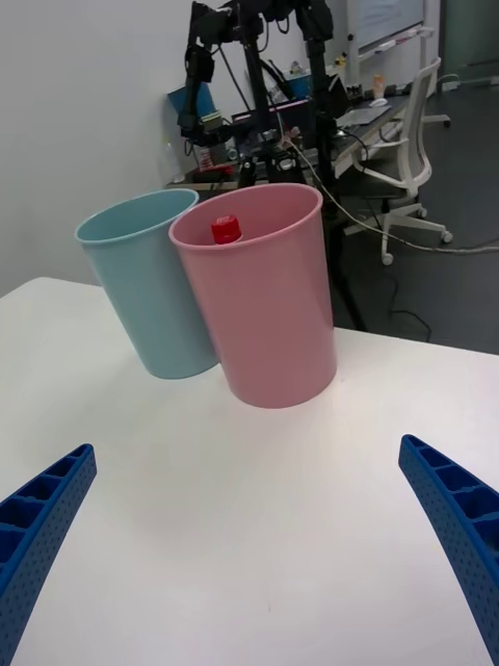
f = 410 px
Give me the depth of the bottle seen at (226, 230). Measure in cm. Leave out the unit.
44.2
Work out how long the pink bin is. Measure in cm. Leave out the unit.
26.5
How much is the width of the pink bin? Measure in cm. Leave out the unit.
14.1
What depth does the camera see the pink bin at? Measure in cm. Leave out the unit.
41.5
